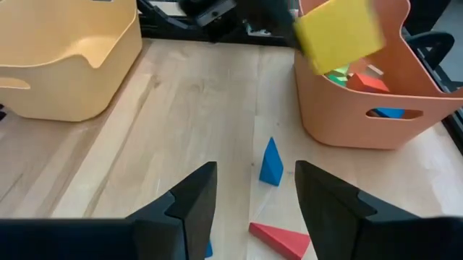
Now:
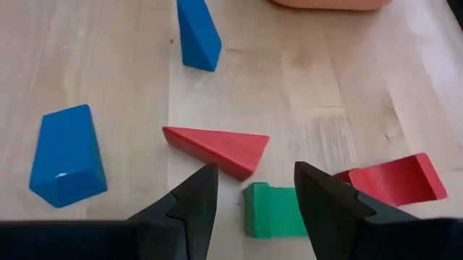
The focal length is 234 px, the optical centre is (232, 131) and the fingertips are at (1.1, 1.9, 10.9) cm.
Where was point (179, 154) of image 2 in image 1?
[254, 239]
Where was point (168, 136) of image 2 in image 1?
[251, 228]
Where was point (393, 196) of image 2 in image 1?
out of view
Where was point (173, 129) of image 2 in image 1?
[255, 224]
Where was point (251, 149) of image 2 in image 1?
[300, 243]
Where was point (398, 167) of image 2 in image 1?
out of view
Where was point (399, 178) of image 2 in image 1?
out of view
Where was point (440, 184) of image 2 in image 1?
out of view
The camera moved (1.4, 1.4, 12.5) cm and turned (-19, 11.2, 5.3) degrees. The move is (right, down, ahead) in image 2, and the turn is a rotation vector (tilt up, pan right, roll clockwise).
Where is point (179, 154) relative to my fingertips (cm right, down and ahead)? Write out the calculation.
Same point in image 1: (254, 239)
Lens distortion: small
With the camera's turn undone = (254, 239) rotated by (19, -11.2, -5.3) degrees = (213, 154)
Disparity in x = 213 - 179 = 34 px
Pixels from centre = 213 - 232 = -19 px
Depth = (focal length · move right - pixels from centre · move ahead) / disparity = (234 · 1.4 - (-19) · 12.5) / 34 = (327.6 - (-237.5)) / 34 = 565.1 / 34 = 16.6 cm
Right of the camera = (x - centre x) · depth / focal length = (179 - 232) · 16.6 / 234 = -3.8 cm
Down from the camera = (y - centre y) · depth / focal length = (154 - 131) · 16.6 / 234 = 1.6 cm
From the fingertips = (right, down, depth) - fingertips = (-3.8, 1.6, 16.6) - (1.1, 1.9, 10.9) = (-4.9, -0.3, 5.7) cm
Between the fingers? no
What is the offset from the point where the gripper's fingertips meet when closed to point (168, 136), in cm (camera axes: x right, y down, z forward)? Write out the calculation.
Same point in image 1: (251, 228)
Lens distortion: small
With the camera's turn undone = (251, 228) rotated by (19, -11.2, -5.3) degrees = (210, 145)
Disparity in x = 210 - 168 = 42 px
Pixels from centre = 210 - 232 = -22 px
Depth = (focal length · move right - pixels from centre · move ahead) / disparity = (234 · 1.4 - (-22) · 12.5) / 42 = (327.6 - (-275)) / 42 = 602.6 / 42 = 14.3 cm
Right of the camera = (x - centre x) · depth / focal length = (168 - 232) · 14.3 / 234 = -3.9 cm
Down from the camera = (y - centre y) · depth / focal length = (136 - 131) · 14.3 / 234 = 0.3 cm
From the fingertips = (right, down, depth) - fingertips = (-3.9, 0.3, 14.3) - (1.1, 1.9, 10.9) = (-5.0, -1.6, 3.4) cm
Between the fingers? no
